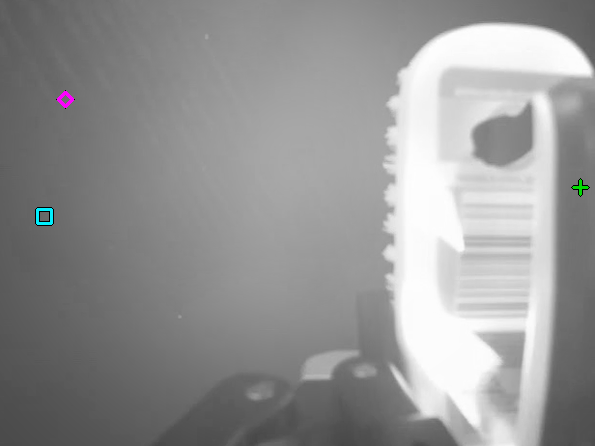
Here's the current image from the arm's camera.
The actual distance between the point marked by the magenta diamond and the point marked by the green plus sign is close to 6.0 inches.
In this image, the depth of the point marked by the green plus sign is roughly 4.1 inches.
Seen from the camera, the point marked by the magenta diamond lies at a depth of 8.2 inches.
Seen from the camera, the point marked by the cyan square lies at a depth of 8.4 inches.
